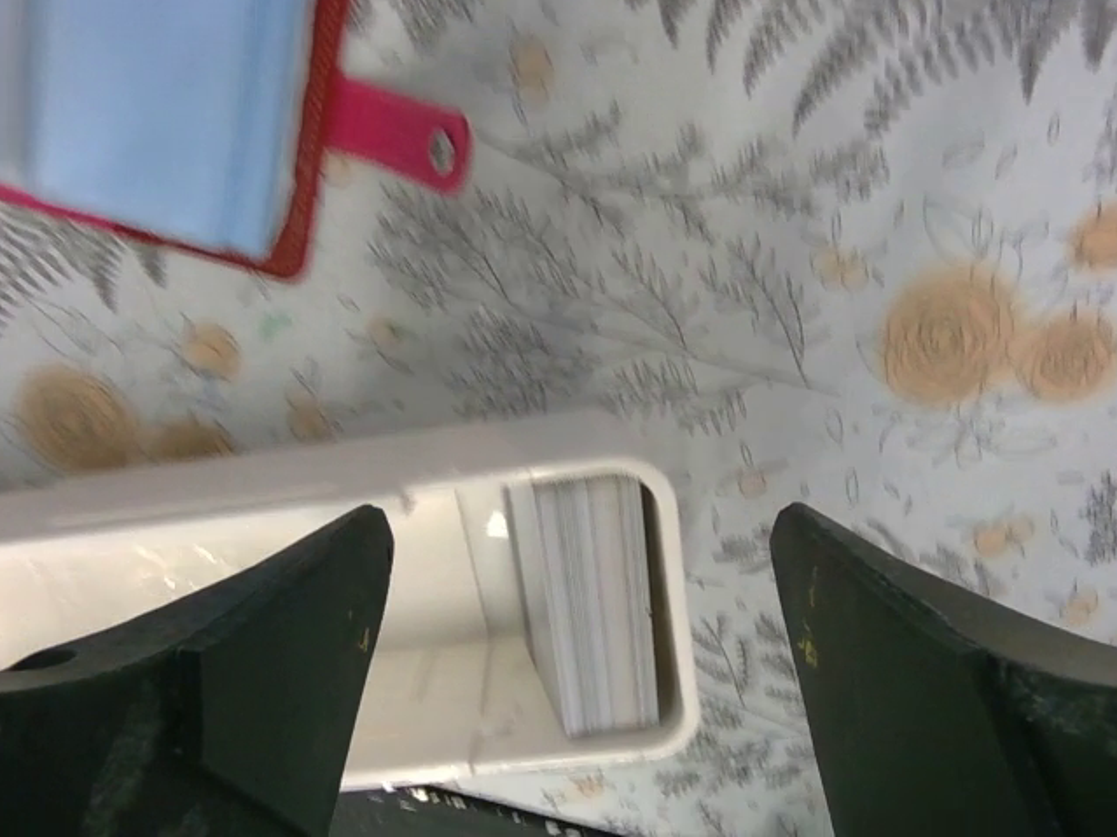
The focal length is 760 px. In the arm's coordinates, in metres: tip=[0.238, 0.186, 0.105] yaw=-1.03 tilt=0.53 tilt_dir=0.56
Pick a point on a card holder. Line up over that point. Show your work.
Card holder: pixel (137, 116)
Going straight down, the gripper lands at: (588, 373)
Gap right in the image ≈ -0.126 m
Gap up in the image ≈ 0.079 m
Image right, in the arm's axes = (cos(yaw), sin(yaw)) = (cos(-1.03), sin(-1.03)) = (0.515, -0.857)
Image up, in the arm's axes = (-sin(yaw), cos(yaw)) = (0.857, 0.515)
Move = gap right × image right + gap up × image up = -0.126 × (0.515, -0.857) + 0.079 × (0.857, 0.515) = (0.003, 0.149) m
Goal = tip + move = (0.238, 0.186) + (0.003, 0.149) = (0.241, 0.335) m
Length of the move = √(0.003² + 0.149²) = 0.149 m
Lined up before the move (within 0.02 m)? 0.149 ≥ 0.02, so no
